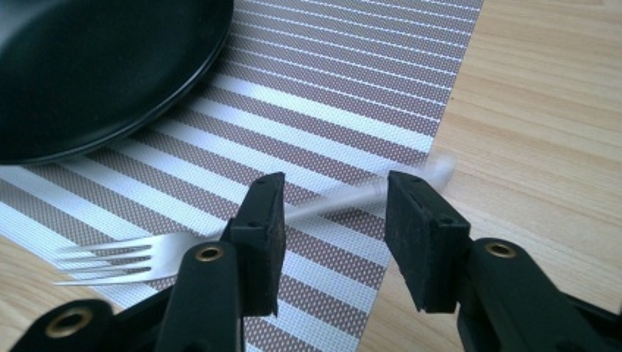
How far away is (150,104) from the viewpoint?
7.26 inches

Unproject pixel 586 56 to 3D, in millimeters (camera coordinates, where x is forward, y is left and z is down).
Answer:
(194, -170, -74)

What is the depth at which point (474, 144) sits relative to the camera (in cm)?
17.6

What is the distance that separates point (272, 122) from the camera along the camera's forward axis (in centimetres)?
19.7

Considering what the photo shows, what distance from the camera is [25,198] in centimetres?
19.2

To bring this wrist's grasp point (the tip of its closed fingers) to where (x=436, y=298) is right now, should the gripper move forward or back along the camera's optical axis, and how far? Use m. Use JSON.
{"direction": "back", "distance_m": 0.037}

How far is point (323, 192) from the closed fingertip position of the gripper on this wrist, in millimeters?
60

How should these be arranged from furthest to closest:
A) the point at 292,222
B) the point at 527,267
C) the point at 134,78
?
1. the point at 134,78
2. the point at 292,222
3. the point at 527,267

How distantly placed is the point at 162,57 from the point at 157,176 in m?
0.09

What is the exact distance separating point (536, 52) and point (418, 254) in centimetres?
19.5

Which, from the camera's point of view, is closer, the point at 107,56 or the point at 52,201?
the point at 52,201

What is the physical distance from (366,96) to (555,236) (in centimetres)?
12.3

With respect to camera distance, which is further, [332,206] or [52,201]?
[52,201]

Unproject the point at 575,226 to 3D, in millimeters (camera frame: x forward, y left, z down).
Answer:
(151, -128, 24)

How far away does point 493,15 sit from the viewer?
0.22m

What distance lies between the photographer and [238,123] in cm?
19.9

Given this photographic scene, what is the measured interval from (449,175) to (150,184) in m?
0.17

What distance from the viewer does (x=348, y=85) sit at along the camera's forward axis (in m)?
0.20

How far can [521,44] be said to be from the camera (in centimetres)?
20.3

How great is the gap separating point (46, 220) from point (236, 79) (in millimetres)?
142

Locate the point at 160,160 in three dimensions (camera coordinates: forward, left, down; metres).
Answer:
(0.193, 0.091, -0.010)

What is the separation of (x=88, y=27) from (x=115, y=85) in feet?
0.24

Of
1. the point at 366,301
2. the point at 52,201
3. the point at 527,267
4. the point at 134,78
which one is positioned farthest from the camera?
the point at 134,78

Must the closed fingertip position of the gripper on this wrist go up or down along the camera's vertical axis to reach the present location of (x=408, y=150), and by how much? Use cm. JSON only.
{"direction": "up", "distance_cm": 2.3}

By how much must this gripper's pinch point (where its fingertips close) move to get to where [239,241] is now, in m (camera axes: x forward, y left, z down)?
(-0.040, 0.025, 0.006)

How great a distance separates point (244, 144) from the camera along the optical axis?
19.2 cm

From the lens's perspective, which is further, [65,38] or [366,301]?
[65,38]
